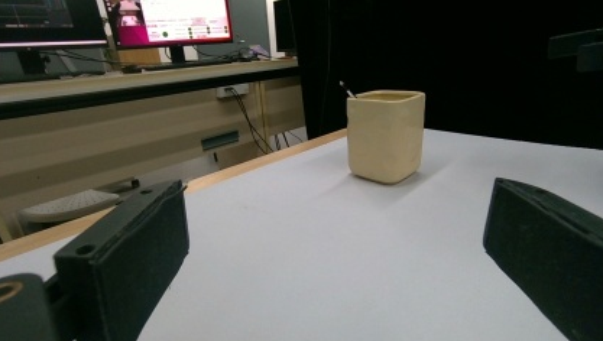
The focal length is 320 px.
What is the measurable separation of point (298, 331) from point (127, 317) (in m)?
0.167

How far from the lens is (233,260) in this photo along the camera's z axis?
28.5 cm

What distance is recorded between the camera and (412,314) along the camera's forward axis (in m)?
0.215

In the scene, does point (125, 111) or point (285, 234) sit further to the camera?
point (125, 111)

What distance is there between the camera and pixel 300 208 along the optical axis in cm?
37.0

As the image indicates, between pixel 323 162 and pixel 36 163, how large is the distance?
118.7 centimetres

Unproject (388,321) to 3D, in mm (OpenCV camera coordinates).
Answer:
(59, 102, 210)

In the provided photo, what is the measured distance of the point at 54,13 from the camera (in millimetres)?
1353

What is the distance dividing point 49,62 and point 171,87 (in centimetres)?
103.1

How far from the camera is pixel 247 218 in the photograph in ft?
1.164

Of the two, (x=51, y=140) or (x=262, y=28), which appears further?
(x=262, y=28)

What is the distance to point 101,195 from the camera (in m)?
1.694

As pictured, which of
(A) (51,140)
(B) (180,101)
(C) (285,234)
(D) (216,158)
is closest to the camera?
(C) (285,234)

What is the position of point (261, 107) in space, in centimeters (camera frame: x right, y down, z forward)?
(-21.9, -34.0, 170.0)

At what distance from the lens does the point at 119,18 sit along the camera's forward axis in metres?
1.492

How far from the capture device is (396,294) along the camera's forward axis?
232mm

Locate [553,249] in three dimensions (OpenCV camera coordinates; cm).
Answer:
(5.6, 1.8, 7.0)

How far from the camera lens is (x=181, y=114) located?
143.8cm

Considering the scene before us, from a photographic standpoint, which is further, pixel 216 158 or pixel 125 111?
pixel 216 158

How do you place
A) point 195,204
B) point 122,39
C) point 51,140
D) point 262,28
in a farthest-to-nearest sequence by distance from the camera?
point 262,28
point 122,39
point 51,140
point 195,204

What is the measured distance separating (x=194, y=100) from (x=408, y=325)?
1.440 metres

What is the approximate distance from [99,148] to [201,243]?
1.197 meters

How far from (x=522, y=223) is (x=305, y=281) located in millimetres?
199
